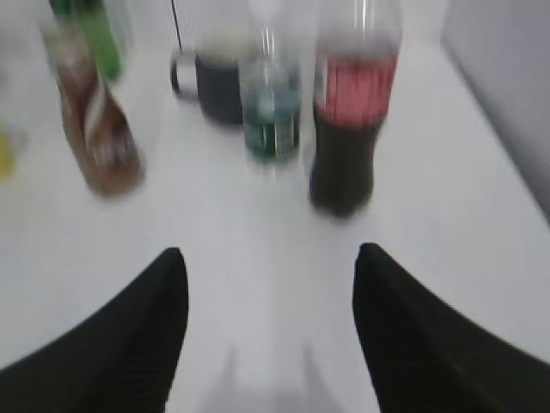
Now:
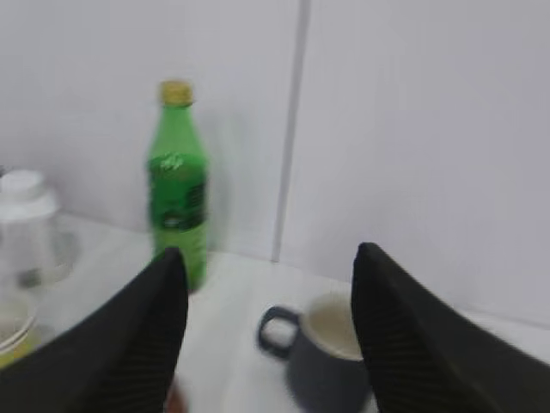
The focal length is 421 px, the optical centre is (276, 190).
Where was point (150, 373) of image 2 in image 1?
on the gripper
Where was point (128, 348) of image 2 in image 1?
on the gripper
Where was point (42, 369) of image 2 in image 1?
on the gripper
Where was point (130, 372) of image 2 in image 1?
on the gripper
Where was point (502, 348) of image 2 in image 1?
on the gripper
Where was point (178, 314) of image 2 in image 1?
on the gripper
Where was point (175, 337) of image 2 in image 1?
on the gripper
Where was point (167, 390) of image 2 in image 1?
on the gripper
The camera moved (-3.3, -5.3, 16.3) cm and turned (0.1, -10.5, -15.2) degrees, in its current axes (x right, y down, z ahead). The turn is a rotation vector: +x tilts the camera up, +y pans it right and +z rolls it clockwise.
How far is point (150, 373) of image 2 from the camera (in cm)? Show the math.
Match in image 1: it moves with the camera, so can't triangulate
Estimated depth ≈ 8.9 cm
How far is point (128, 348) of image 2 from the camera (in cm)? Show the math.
Match in image 1: it moves with the camera, so can't triangulate
Estimated depth ≈ 7.6 cm
